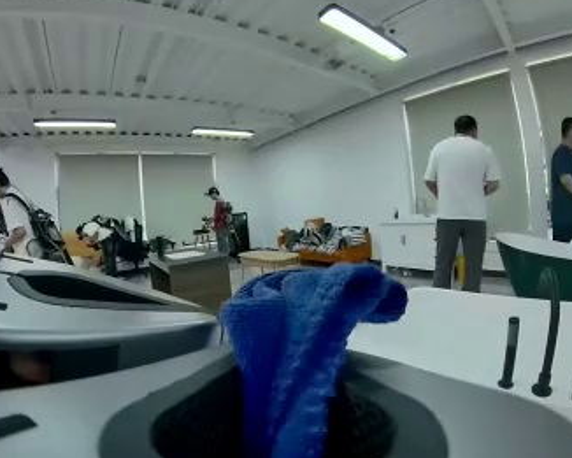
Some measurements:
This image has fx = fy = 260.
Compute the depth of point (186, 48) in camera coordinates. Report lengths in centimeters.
245
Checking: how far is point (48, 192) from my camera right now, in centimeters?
367
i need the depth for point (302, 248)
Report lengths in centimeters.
465
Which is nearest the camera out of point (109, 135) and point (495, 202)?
point (495, 202)
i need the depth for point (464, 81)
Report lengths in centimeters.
289
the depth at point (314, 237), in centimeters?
459
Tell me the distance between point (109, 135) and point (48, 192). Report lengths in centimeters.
149
